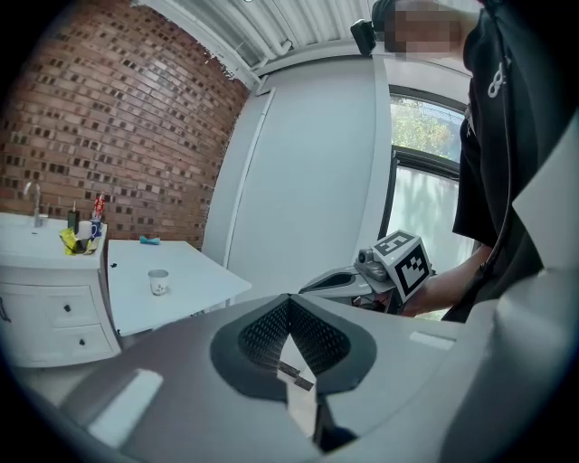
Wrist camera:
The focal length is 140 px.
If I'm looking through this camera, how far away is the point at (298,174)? 847 mm
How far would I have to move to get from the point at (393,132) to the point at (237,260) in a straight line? 1630 mm
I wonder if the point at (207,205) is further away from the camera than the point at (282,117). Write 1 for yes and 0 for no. 1
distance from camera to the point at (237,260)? 1017 mm
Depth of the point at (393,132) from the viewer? 810 mm
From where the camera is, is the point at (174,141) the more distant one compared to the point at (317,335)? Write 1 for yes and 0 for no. 1
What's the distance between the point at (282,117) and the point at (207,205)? 1044 mm
